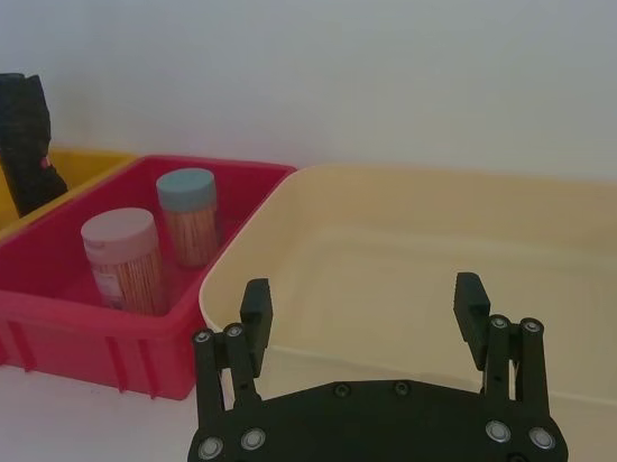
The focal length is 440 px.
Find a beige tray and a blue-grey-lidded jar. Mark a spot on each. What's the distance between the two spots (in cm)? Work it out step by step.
Beige tray: pixel (360, 248), depth ≈ 39.7 cm
Blue-grey-lidded jar: pixel (186, 190), depth ≈ 36.7 cm
Offset in the image plane ≈ 15.5 cm
Depth offset = 39.7 - 36.7 = 3.0 cm
Total distance = √(offset in the image plane² + depth offset²) = √(15.5² + 3.0²) = 15.8 cm
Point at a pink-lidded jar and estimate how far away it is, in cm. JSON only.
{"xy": [119, 237], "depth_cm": 30.4}
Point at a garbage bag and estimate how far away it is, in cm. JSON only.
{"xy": [17, 117], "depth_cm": 39.0}
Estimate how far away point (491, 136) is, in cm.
36.2
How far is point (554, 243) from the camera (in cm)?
36.5
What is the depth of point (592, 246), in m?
0.35
